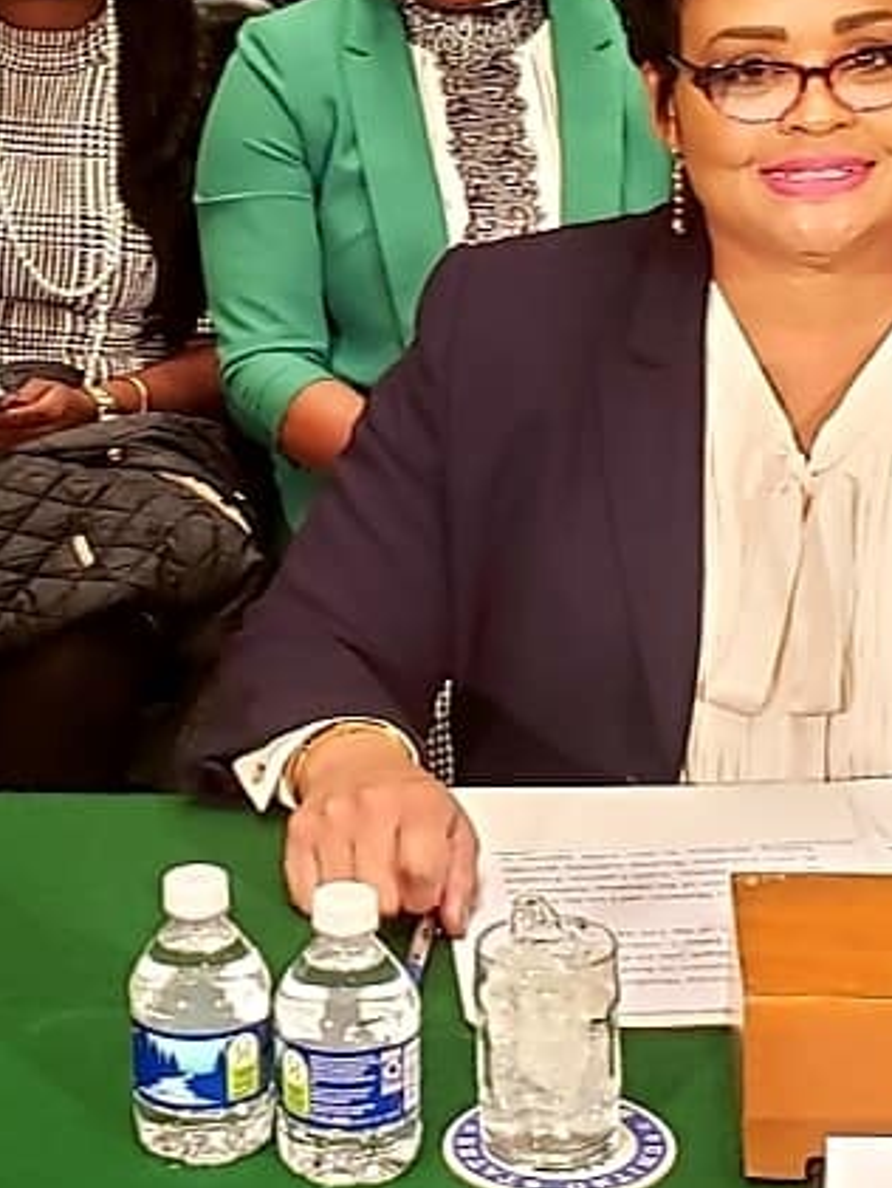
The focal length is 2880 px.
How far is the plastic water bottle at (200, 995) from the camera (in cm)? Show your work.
Opposite edges: (197, 861), (202, 1167)
Physical size ≈ 14.3 cm
Size in pixels = √((202 - 197)² + (1167 - 861)²) = 306 px
Distance from the camera = focal length × physical size / size in pixels = 2880 × 14.3 / 306 = 134.6 cm
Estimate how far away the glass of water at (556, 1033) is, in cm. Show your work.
Opposite edges: (542, 898), (549, 1169)
Physical size ≈ 12.8 cm
Size in pixels = √((549 - 542)² + (1169 - 898)²) = 271 px
Distance from the camera = focal length × physical size / size in pixels = 2880 × 12.8 / 271 = 136.0 cm
